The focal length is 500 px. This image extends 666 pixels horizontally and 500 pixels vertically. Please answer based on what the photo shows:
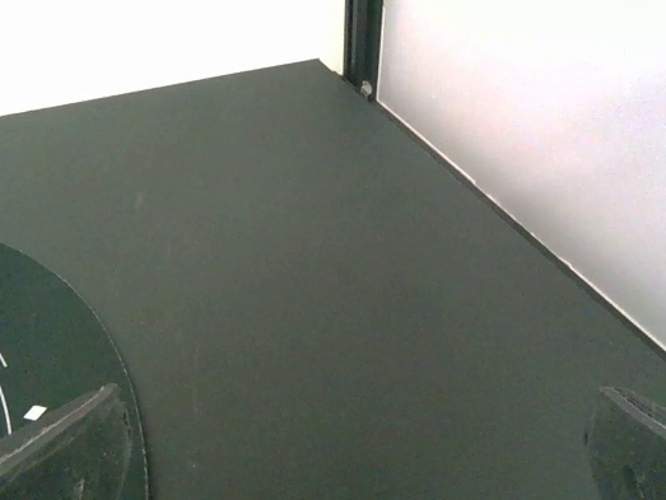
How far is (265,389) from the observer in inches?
9.44

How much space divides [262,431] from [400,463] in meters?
0.062

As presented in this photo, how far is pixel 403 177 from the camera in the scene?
1.230 feet

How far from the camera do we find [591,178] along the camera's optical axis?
332 millimetres

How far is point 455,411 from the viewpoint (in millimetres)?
232

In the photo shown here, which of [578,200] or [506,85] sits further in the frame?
[506,85]

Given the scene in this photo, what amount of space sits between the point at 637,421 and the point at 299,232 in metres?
0.261

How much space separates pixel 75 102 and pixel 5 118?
0.194ft

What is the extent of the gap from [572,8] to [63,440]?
0.350 m

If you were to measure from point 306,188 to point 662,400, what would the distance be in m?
0.249

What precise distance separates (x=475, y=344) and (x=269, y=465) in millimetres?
121

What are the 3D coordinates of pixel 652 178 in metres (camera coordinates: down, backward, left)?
(-0.043, -0.291, -0.191)

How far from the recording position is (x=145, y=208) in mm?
344

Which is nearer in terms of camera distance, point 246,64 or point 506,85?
point 506,85

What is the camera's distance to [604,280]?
348 mm

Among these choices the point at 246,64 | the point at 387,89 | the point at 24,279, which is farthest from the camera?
the point at 387,89

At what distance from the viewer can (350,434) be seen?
0.731 ft

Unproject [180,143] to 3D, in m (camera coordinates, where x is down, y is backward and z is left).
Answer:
(-0.088, -0.409, 0.125)

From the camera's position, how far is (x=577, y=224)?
14.00 inches

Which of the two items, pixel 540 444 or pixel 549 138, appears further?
pixel 549 138

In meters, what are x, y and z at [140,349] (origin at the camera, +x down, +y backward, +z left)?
(0.051, -0.257, 0.098)

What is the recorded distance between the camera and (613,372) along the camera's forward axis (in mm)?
250

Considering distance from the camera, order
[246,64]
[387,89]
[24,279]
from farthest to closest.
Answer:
[387,89] > [246,64] > [24,279]
